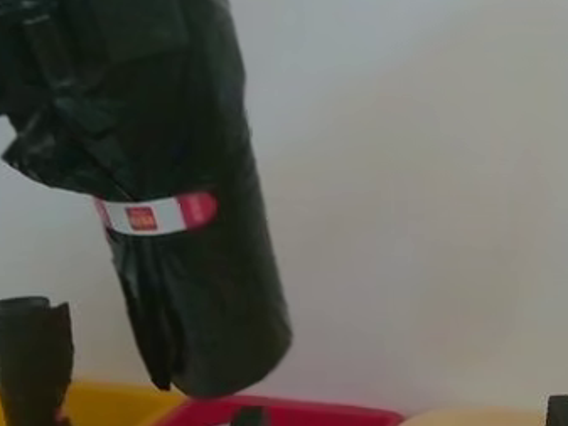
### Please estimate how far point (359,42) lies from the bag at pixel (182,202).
30.1 centimetres

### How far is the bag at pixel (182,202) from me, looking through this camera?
18.5 centimetres

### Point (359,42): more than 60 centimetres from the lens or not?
no

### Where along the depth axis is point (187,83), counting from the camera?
16.6 centimetres

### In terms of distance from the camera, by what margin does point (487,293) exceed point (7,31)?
30.9 centimetres

